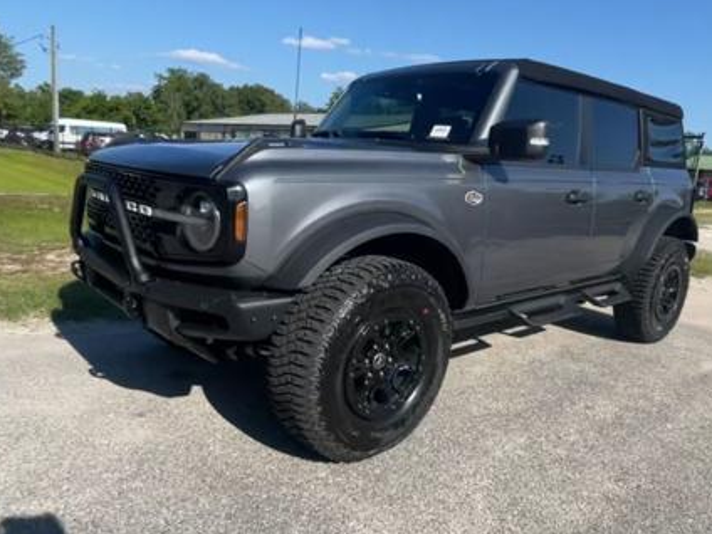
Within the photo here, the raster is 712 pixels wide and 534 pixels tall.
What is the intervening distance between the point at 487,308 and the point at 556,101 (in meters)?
1.44

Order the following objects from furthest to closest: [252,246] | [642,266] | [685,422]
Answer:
[642,266] > [685,422] > [252,246]

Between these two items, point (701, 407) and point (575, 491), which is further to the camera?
point (701, 407)

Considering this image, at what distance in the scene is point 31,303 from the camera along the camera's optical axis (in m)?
5.69

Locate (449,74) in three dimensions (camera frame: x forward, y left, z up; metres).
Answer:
(4.19, -0.58, 1.20)

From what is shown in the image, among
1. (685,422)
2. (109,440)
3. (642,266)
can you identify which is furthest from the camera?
(642,266)

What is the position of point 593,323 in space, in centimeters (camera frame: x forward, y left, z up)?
(645, -230, -54)

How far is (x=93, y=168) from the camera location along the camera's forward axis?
3.82 meters

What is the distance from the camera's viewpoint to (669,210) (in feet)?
18.2

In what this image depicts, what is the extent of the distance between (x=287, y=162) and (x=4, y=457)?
186 centimetres

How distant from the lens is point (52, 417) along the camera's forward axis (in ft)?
11.8

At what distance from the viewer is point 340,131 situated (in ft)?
15.0

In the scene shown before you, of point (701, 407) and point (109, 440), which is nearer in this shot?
point (109, 440)

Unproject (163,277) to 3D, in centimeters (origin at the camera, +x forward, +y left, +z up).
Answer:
(318, 89, -5)

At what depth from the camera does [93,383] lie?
4.10m

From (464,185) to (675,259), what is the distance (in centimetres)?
307

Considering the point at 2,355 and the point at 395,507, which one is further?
the point at 2,355

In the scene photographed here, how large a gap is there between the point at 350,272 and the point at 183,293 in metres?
0.74

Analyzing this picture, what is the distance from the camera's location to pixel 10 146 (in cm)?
4218

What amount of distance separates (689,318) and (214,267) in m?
5.88

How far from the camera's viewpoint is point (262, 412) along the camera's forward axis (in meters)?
3.82

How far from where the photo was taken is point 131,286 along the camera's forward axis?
10.3 feet

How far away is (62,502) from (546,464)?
223 centimetres
